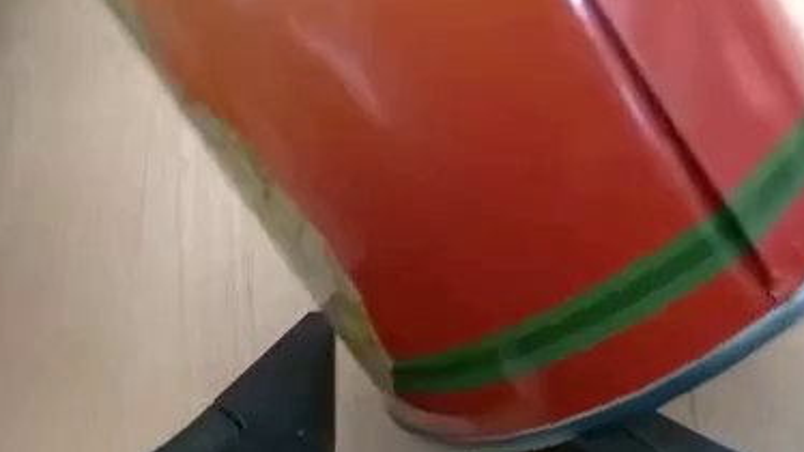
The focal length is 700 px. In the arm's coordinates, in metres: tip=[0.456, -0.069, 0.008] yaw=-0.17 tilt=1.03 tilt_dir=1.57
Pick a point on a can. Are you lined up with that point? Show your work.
Can: at (499, 87)
Where the gripper would land, going straight down: (430, 386)
Error right in the picture ≈ 0.018 m
Error up in the picture ≈ -0.003 m
Picture right, in the arm's axes = (cos(yaw), sin(yaw)) = (cos(-0.17), sin(-0.17)) = (0.986, -0.169)
Picture up, in the arm's axes = (-sin(yaw), cos(yaw)) = (0.169, 0.986)
Move = error right × picture right + error up × picture up = 0.018 × (0.986, -0.169) + (-0.003) × (0.169, 0.986) = (0.017, -0.006) m
New position = tip + move = (0.456, -0.069) + (0.017, -0.006) = (0.473, -0.075) m
Length of the move = √(0.017² + (-0.006)²) = 0.018 m
Lined up (within 0.02 m)? 0.018 < 0.02, so yes
